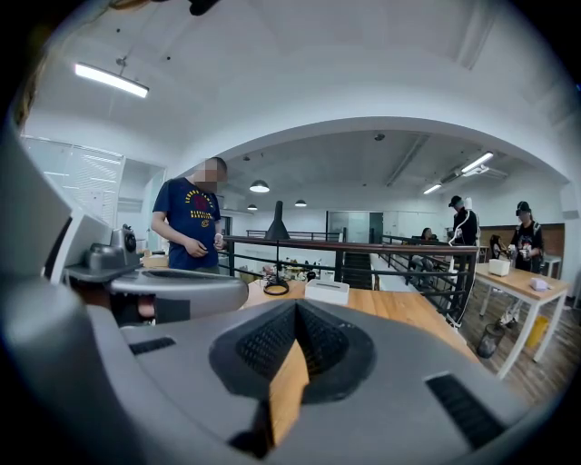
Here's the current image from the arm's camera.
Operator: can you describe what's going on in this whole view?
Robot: it's a bright indoor space with white walls, ceiling lights and railings around a stairwell. a man in a dark blue t-shirt stands on the left, and a few other people are over on the right. a grey gripper fills the front of the view.
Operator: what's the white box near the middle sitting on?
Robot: it's sitting on a wooden tabletop.
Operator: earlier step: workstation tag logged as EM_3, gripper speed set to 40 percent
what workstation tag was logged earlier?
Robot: EM_3
Operator: What's nearer the camera in this picture, the spot at pixel 363,122 or the spot at pixel 214,261?
Robot: It looks like the spot at pixel 214,261 is nearer.
Operator: Tell me how far it is between the black railing located at 362,247 and the spot at pixel 344,155.
Robot: I'd say 3.338 meters.
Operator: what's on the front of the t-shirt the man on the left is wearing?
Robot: red and yellow printed lettering
